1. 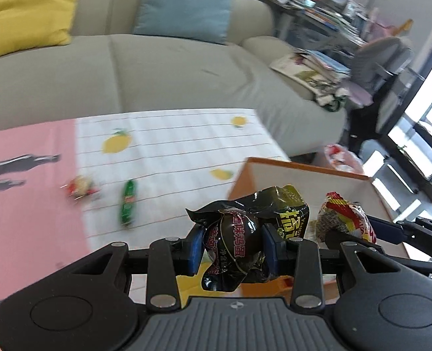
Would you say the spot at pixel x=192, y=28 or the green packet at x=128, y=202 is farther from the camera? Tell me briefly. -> The spot at pixel x=192, y=28 is further.
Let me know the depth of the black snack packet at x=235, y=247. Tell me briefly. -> Looks like 13.3 centimeters.
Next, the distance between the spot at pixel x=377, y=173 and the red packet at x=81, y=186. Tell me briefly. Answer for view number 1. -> Roughly 223.2 centimeters in a straight line.
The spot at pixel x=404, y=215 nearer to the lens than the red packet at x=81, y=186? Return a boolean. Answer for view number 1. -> false
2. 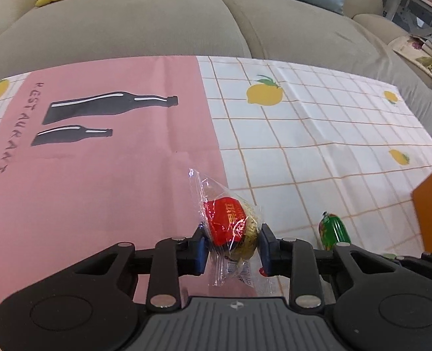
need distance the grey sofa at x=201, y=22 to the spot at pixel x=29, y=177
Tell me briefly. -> About 45.1 centimeters apart.
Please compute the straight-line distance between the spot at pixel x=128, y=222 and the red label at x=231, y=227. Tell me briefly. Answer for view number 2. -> Estimated: 10.5 centimeters.
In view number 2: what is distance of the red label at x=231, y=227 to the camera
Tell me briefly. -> It's 12.9 centimeters away.
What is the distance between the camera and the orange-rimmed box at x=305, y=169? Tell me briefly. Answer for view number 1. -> Close to 40.7 centimeters.
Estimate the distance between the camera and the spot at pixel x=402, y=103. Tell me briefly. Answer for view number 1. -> 166.3 centimeters.
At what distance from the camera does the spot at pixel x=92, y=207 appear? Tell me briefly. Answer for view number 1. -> Roughly 36.8 centimeters.
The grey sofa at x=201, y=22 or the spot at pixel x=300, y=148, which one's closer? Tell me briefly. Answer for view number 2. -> Pretty sure it's the spot at pixel x=300, y=148.
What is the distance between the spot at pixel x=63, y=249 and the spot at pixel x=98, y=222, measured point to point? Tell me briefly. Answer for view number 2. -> 4.0 centimeters
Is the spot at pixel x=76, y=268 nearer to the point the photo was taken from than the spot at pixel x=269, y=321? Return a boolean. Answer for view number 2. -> false
